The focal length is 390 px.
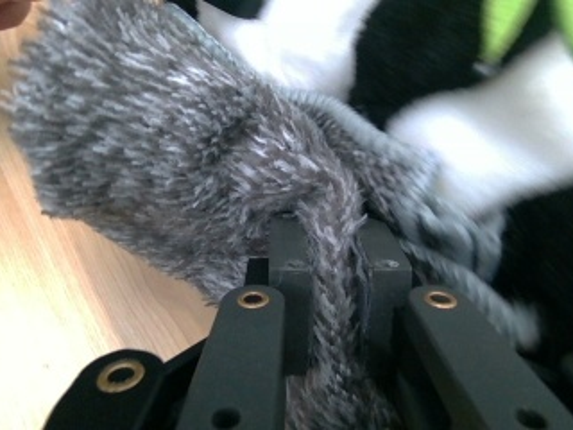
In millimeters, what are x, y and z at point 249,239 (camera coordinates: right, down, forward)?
(-10, 7, 112)

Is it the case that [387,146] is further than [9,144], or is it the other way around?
[9,144]

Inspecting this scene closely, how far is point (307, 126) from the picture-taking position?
9.9 centimetres

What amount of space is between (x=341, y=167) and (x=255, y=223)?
29 millimetres

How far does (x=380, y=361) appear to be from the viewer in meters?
0.081

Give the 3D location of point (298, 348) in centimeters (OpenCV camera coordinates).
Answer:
(0.2, 2.7, 8.0)

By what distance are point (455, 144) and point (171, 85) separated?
0.077 metres

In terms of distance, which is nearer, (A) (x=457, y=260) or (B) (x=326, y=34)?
(A) (x=457, y=260)

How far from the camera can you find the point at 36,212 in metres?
0.191

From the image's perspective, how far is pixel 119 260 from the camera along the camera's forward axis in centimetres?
17.7

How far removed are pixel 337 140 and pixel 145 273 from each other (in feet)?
0.373

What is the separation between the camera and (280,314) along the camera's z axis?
0.221ft

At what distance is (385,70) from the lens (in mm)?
115

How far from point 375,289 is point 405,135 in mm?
40

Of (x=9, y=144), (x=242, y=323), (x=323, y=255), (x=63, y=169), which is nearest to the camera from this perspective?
(x=242, y=323)

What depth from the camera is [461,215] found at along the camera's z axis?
0.091 metres

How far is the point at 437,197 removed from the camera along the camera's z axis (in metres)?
0.093

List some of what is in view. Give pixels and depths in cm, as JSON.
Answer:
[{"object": "grey fuzzy cloth", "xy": [181, 153], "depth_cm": 10.4}]
